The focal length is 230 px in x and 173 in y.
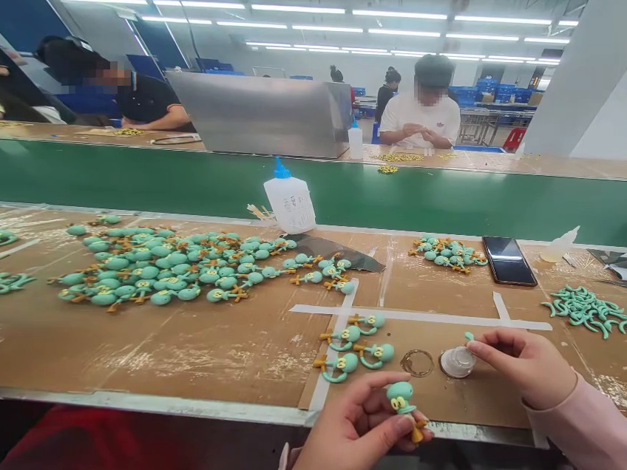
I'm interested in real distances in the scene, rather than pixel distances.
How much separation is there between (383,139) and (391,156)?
0.509 metres

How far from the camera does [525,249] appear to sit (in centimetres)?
39.9

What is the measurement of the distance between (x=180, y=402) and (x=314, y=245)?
0.332m

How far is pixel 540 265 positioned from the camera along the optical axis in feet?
1.165

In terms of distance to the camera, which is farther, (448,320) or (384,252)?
(384,252)

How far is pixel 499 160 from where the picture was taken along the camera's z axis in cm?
96.5

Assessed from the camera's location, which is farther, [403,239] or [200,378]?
[403,239]

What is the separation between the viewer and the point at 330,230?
0.569 meters

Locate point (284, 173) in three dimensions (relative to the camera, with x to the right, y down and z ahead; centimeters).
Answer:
(-4.9, -15.7, 50.3)

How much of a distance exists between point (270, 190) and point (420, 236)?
33.1 centimetres

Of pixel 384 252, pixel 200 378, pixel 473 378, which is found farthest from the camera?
pixel 384 252

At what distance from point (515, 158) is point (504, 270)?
42.78 inches

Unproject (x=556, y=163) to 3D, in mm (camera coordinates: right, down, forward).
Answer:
(1190, -491, 852)

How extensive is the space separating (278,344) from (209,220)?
1.573 feet

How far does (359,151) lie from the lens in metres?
1.066

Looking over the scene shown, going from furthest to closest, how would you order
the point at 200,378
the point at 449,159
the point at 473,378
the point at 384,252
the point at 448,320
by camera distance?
the point at 449,159, the point at 384,252, the point at 200,378, the point at 448,320, the point at 473,378

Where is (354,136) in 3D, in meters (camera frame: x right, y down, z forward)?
(0.172, -0.565, 1.019)

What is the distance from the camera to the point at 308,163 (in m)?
1.359

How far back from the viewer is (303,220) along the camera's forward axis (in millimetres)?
554

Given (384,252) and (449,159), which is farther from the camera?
(449,159)

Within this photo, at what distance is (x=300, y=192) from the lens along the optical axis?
1.702 ft

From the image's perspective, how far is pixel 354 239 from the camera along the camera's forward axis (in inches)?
20.68

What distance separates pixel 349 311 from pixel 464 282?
0.215 m
